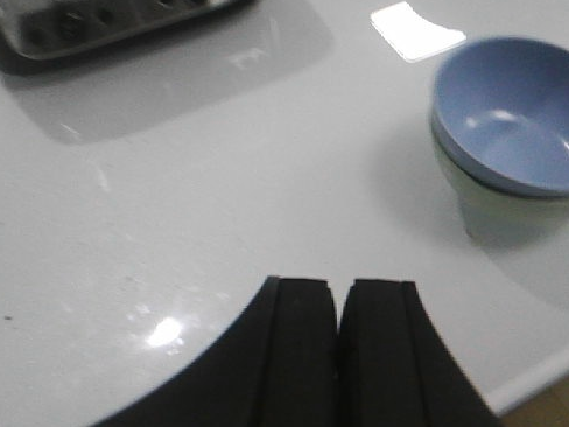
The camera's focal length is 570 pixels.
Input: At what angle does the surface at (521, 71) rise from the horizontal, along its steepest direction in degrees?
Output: 69
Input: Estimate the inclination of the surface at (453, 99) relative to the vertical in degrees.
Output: 22
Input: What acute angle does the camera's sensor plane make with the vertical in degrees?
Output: 52
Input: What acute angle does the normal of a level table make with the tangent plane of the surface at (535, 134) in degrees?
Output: 77
